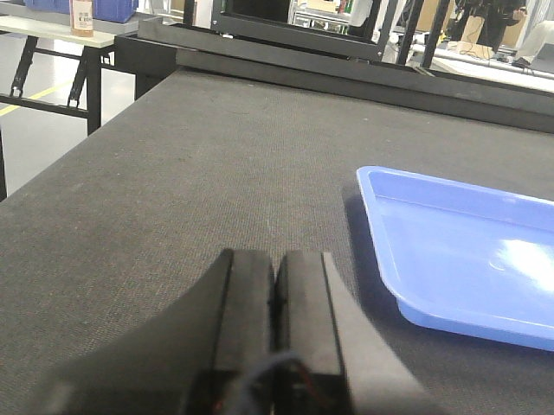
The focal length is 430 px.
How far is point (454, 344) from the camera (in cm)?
30.7
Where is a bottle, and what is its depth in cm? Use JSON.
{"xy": [82, 15], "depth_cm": 132.4}
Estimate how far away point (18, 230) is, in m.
0.35
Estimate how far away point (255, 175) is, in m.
0.52
